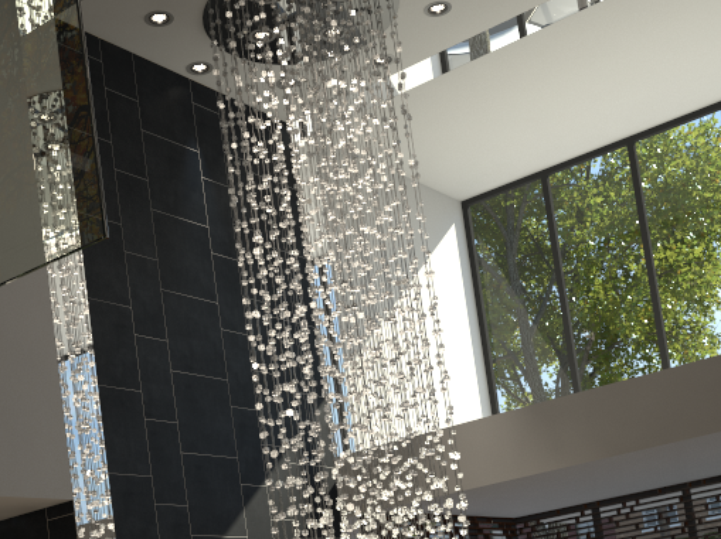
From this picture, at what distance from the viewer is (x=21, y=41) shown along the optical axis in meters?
2.04

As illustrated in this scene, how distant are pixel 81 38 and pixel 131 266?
252 inches

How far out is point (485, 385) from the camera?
11671 mm

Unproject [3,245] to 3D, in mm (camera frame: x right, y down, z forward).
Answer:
(-558, -32, 1991)

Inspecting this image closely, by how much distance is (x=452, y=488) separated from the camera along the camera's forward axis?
905 cm

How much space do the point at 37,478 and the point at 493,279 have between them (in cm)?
593

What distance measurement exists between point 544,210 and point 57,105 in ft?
32.9

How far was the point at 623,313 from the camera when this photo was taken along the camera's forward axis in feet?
36.3

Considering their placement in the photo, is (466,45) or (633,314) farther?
(633,314)

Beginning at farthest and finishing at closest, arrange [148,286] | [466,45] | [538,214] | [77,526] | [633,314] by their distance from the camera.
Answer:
1. [538,214]
2. [633,314]
3. [466,45]
4. [148,286]
5. [77,526]

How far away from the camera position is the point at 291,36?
29.5 ft

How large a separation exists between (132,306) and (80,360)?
2.15ft

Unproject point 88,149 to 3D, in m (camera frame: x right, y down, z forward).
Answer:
(-0.40, -0.17, 1.90)

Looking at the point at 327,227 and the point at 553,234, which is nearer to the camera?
the point at 327,227

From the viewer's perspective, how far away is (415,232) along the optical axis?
11407 mm

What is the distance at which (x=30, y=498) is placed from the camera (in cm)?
697

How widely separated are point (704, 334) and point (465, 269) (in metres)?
2.47

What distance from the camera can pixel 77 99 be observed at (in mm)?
1936

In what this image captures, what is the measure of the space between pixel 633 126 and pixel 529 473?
380cm

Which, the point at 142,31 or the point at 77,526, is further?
the point at 142,31

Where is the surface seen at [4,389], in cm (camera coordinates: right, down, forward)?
(-203, 68, 706)

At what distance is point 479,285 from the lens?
39.4 ft

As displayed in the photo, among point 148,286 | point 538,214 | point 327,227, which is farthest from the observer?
point 538,214
